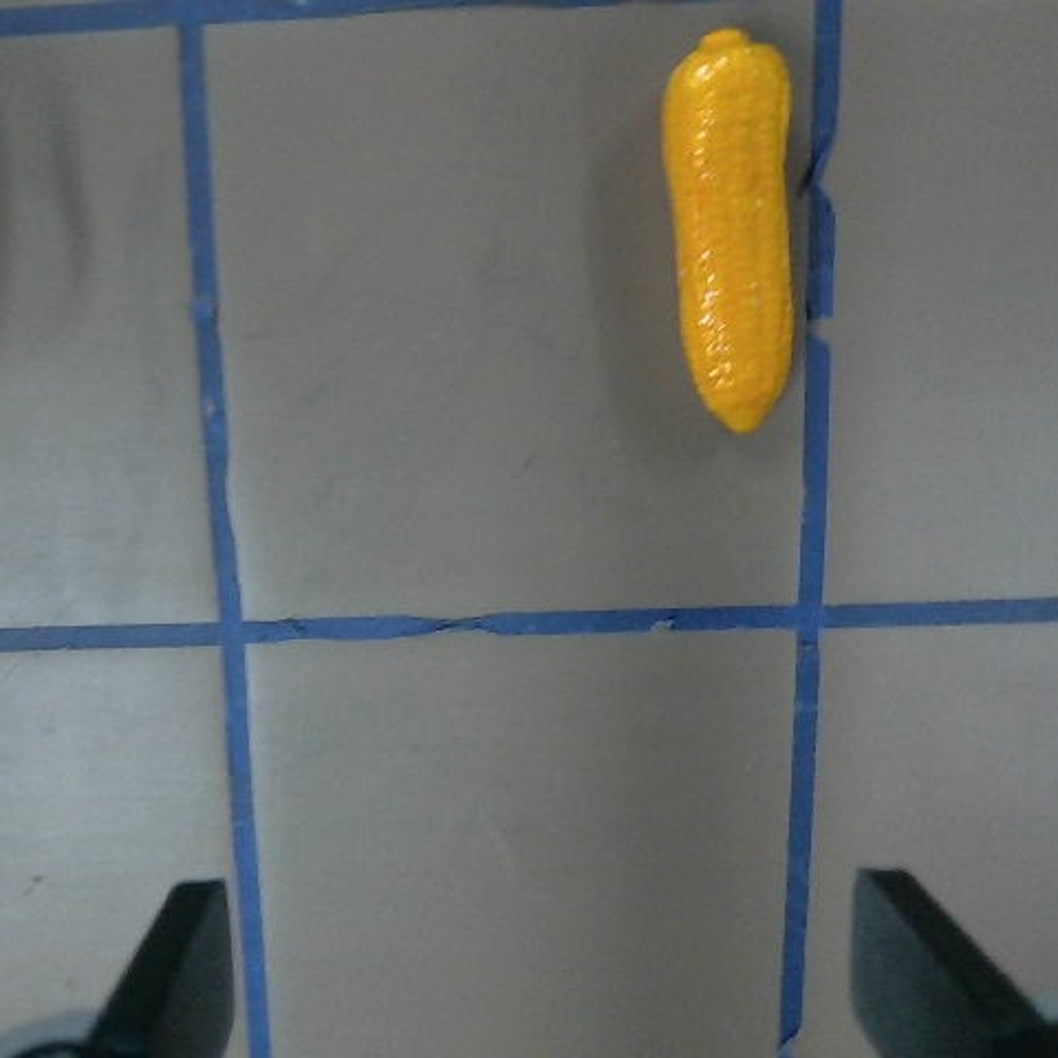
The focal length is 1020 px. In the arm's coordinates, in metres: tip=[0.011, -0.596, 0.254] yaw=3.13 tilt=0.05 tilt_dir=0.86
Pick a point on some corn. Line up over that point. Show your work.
Corn: at (730, 93)
Spot straight below the gripper: (510, 589)
Gap right in the image: about 0.075 m
Gap up in the image: about 0.179 m
Image right, in the arm's axes = (cos(yaw), sin(yaw)) = (cos(3.13), sin(3.13)) = (-1.000, 0.012)
Image up, in the arm's axes = (-sin(yaw), cos(yaw)) = (-0.012, -1.000)
Move = gap right * image right + gap up * image up = 0.075 * (-1.000, 0.012) + 0.179 * (-0.012, -1.000) = (-0.077, -0.178) m
Goal = tip + move = (0.011, -0.596) + (-0.077, -0.178) = (-0.066, -0.774) m
Distance to move = sqrt((-0.077)^2 + (-0.178)^2) = 0.194 m
Lined up already (within 0.02 m)? 0.194 >= 0.02, so no
